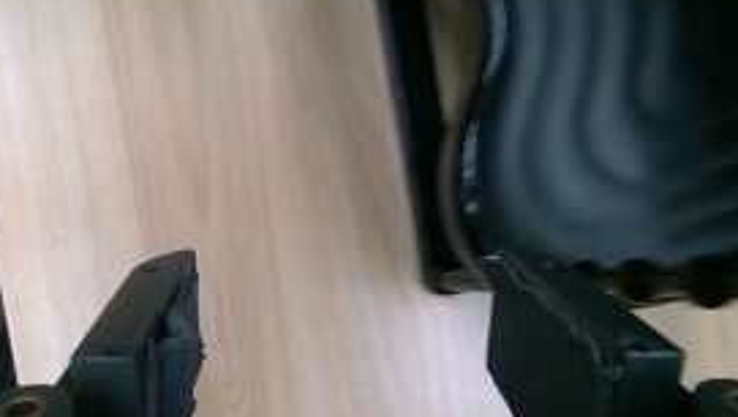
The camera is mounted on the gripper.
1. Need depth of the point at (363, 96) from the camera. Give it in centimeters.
about 37.7 cm
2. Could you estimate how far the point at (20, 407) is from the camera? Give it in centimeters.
about 6.1 cm
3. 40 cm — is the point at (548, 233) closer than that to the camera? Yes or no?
yes
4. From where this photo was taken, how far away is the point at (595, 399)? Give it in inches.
about 2.9 in
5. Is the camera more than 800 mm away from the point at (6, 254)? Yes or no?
no
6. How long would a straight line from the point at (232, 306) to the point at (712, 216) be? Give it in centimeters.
about 24.5 cm
